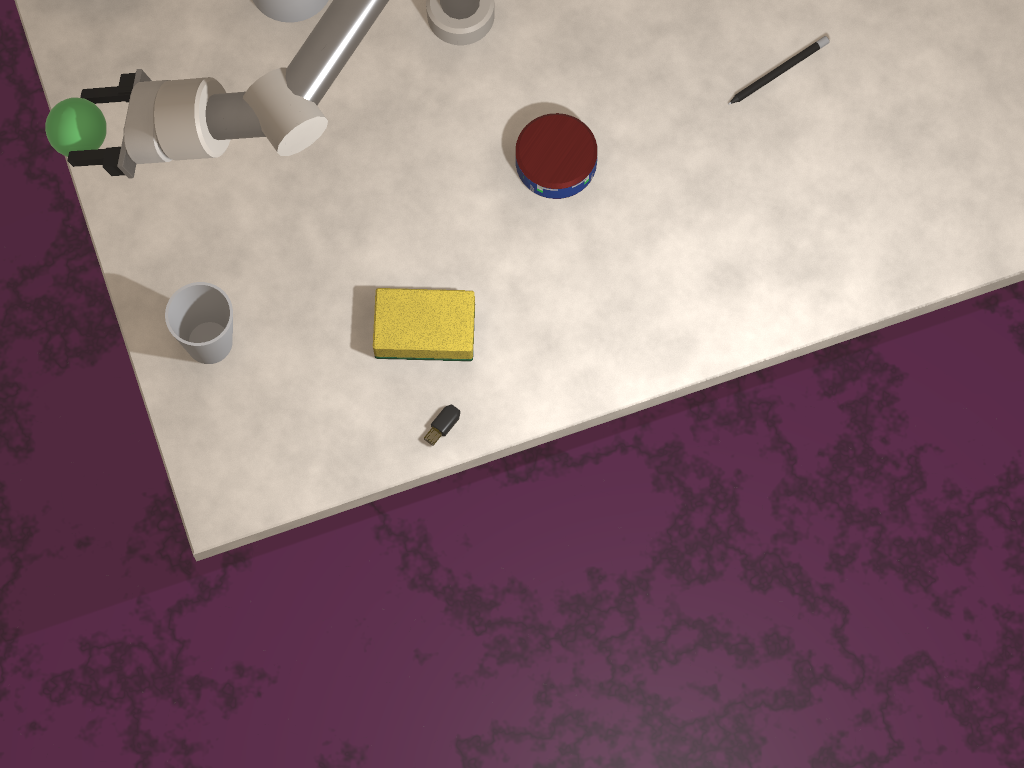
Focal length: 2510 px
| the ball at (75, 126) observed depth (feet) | 7.6 |
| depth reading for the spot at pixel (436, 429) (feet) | 8.2 |
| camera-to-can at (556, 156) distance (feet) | 8.5 |
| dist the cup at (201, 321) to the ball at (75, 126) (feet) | 1.0 |
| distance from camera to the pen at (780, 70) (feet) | 8.7 |
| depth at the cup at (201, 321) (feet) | 8.4 |
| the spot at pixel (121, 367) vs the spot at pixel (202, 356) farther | spot at pixel (121, 367) |
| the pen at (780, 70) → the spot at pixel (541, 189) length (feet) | 0.9 |
